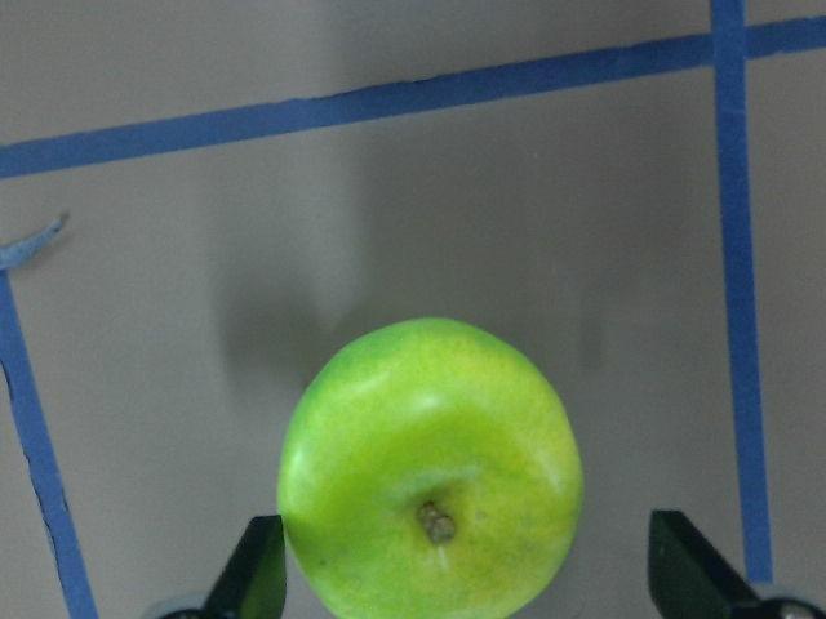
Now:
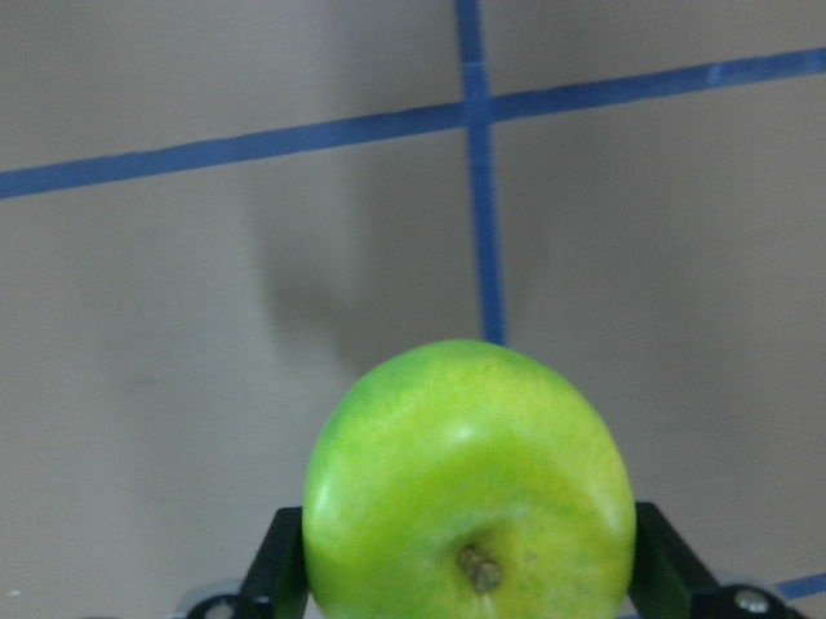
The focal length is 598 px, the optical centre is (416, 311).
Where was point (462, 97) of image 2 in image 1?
[710, 28]
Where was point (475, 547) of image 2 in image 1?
moved
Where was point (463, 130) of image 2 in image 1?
[711, 69]
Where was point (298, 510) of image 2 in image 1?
on the gripper
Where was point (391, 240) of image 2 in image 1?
[611, 208]
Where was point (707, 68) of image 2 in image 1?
out of view
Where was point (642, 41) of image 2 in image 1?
out of view
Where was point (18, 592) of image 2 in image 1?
out of view
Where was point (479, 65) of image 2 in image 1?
out of view
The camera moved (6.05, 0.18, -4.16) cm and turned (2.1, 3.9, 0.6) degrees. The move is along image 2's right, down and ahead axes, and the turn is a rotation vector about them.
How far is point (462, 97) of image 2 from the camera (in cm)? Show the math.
Match in image 1: (710, 28)
Lens distortion: small
With the camera's turn undone = (710, 28) rotated by (-2.1, -3.9, -0.6) degrees = (654, 60)
Shift in x = 654 - 462 = 192 px
Pixels from centre = 654 - 416 = 238 px
Depth = (focal length · move right - pixels from centre · move ahead) / shift = (598 · 6.05 - 238 · (-4.16)) / 192 = (3617.9 - (-990.08)) / 192 = 4607.98 / 192 = 24.0 cm
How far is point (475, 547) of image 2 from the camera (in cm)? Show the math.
Match in image 1: it moved, so can't triangulate
Depth by eye ≈ 12.8 cm
